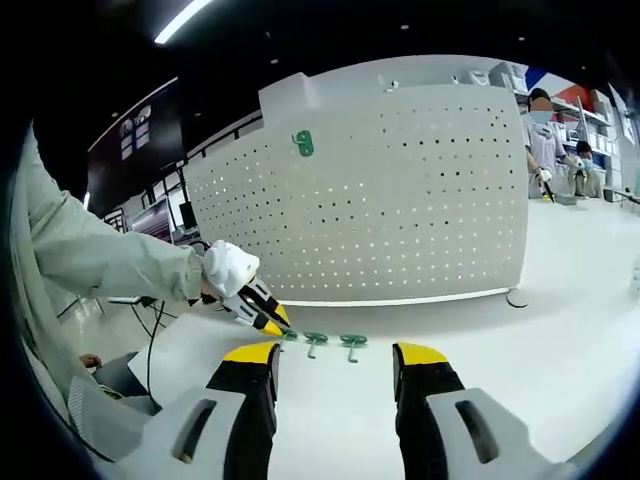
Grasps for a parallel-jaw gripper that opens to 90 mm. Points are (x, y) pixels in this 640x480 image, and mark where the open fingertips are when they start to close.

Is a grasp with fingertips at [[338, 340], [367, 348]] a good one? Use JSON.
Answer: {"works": true}

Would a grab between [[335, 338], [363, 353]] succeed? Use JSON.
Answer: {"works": true}

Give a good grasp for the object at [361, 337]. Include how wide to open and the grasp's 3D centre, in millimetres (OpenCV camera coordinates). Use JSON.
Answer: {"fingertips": [[340, 348], [373, 340]], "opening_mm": 54, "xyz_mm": [39, 154, 306]}

